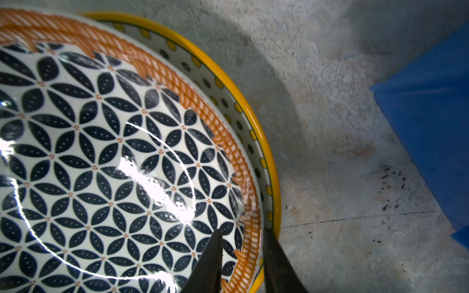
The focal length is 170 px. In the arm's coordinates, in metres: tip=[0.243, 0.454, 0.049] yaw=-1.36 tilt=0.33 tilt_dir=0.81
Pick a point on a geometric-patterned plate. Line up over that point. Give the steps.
Geometric-patterned plate: pixel (127, 171)
Where the gripper would land: (241, 228)
Offset right in the picture ≈ -0.086 m
Offset up in the picture ≈ 0.027 m
Picture right, in the arm's axes = (cos(yaw), sin(yaw)) = (cos(-1.36), sin(-1.36)) = (0.209, -0.978)
Picture up, in the arm's axes = (-sin(yaw), cos(yaw)) = (0.978, 0.209)
Move = offset right * picture right + offset up * picture up = -0.086 * (0.209, -0.978) + 0.027 * (0.978, 0.209) = (0.008, 0.090) m
New position = tip + move = (0.243, 0.454) + (0.008, 0.090) = (0.251, 0.544) m
Length of the move = sqrt(0.008^2 + 0.090^2) = 0.090 m
Lined up before moving (within 0.02 m)? 0.090 >= 0.02, so no
